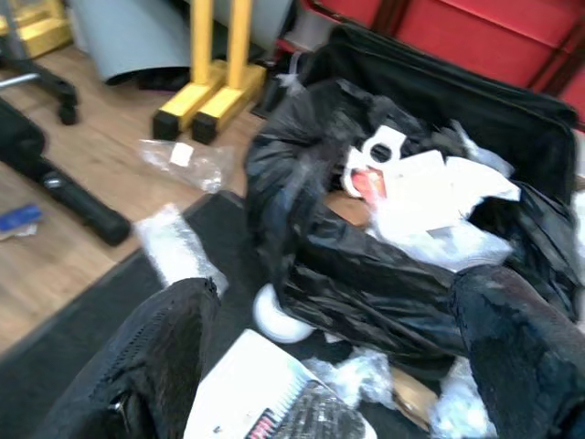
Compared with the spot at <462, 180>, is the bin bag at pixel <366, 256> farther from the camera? No.
